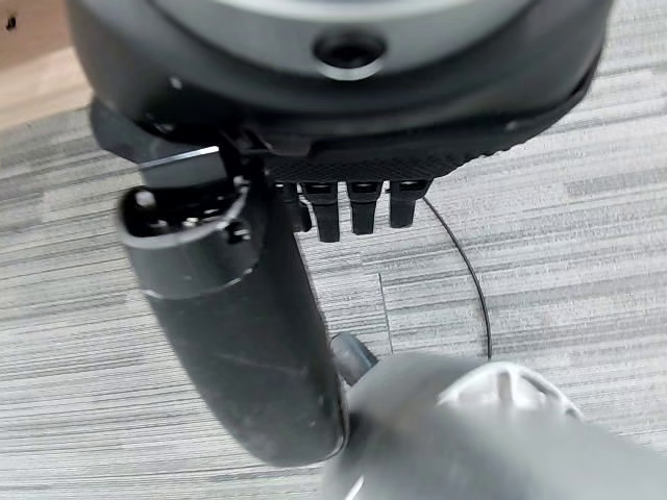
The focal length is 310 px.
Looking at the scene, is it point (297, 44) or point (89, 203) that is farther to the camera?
point (89, 203)

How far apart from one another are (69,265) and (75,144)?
0.828 ft

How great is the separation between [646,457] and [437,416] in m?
0.129

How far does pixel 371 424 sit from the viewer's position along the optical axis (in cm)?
9.6

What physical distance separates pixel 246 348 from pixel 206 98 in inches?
1.85

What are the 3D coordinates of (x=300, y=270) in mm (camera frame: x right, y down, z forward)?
(-8, 2, 73)

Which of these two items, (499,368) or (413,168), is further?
(499,368)

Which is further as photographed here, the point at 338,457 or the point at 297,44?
the point at 338,457

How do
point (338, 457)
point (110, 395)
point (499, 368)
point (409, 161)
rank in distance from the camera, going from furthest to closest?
point (110, 395), point (499, 368), point (338, 457), point (409, 161)

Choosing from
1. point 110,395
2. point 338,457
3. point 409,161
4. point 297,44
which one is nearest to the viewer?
point 297,44

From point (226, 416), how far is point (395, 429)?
4.6 centimetres

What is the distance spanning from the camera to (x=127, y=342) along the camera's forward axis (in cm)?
61.5

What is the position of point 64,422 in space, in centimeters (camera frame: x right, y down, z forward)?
(-54.0, 32.4, 62.7)

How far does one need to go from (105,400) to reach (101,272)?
0.824 ft

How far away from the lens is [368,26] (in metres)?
0.037

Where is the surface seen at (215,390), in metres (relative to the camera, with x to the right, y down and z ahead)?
(-0.027, 0.030, 0.072)

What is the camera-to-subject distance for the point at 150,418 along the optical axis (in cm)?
59.9

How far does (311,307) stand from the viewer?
7.7 cm

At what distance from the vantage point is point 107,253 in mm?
628

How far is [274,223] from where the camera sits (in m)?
0.060

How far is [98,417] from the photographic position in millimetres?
616

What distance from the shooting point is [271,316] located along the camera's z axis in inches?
2.58
